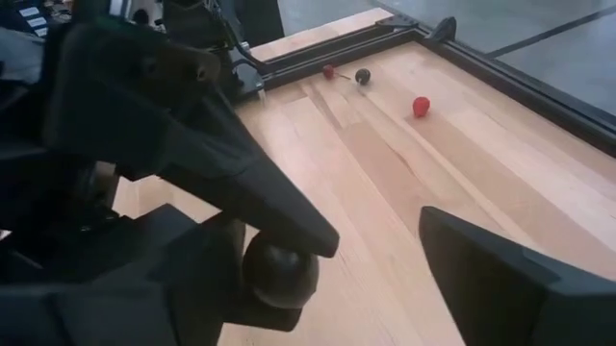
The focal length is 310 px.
**Question:** Do I correct left or right to get aligned with the round dark maroon berry near [279, 272]?
**Answer:** Looks like left.

**Question:** In this picture, how far from the camera is the round dark maroon berry near [279, 272] (cm)?
**Answer:** I'd say 9.8 centimetres.

